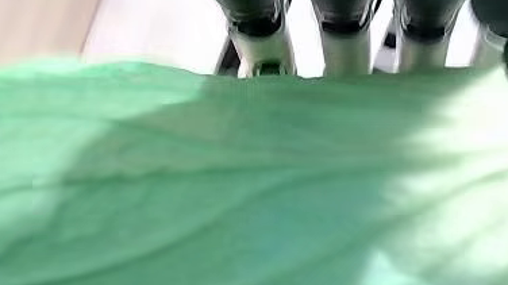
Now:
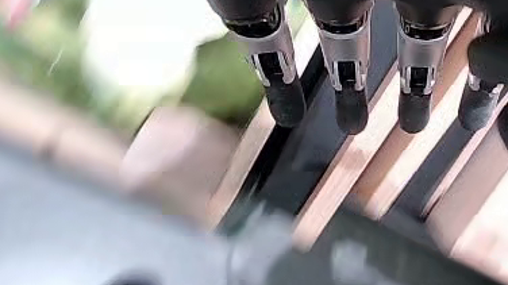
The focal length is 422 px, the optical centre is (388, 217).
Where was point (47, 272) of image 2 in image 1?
out of view
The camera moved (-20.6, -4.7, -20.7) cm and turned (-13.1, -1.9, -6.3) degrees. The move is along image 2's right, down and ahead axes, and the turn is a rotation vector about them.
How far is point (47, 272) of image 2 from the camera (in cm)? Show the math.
Same point in image 1: out of view, so can't triangulate
Depth ≈ 57.9 cm
